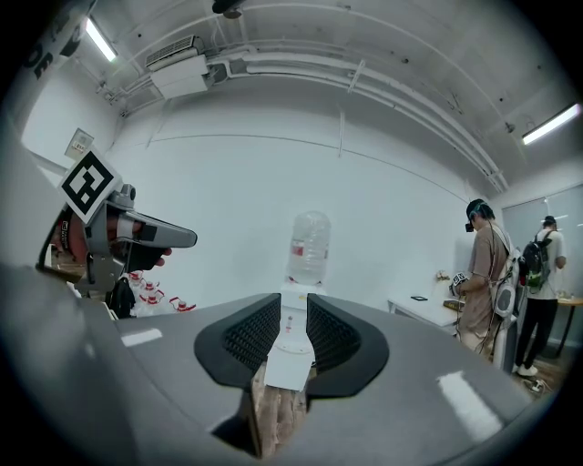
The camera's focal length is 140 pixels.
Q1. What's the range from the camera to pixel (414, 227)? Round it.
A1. The depth is 45 inches.

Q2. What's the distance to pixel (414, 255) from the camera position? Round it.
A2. It's 43 inches away.

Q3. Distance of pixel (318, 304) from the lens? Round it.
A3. 4 inches from the camera.

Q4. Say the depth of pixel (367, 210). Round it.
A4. About 45 inches.

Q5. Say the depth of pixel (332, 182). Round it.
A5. Roughly 46 inches.

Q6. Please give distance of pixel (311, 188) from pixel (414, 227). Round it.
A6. The distance is about 45 inches.

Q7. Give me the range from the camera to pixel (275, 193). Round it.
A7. 45 inches from the camera.

